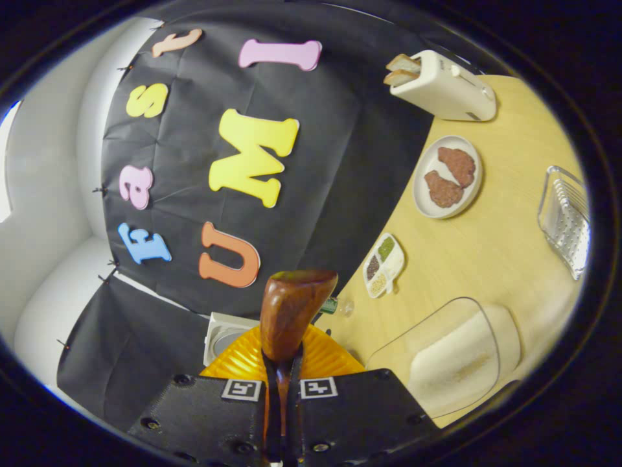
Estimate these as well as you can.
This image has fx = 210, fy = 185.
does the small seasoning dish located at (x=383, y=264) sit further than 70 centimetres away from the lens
no
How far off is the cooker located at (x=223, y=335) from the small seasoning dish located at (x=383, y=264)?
47.3 centimetres
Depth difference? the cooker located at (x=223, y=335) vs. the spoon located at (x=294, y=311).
34.7 centimetres
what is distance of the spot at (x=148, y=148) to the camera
62.6 centimetres
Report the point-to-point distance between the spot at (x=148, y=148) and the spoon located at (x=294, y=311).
99.2 centimetres
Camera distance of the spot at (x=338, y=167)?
66.1 centimetres
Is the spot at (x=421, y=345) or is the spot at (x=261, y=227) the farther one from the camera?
the spot at (x=261, y=227)
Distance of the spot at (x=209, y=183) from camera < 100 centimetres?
yes
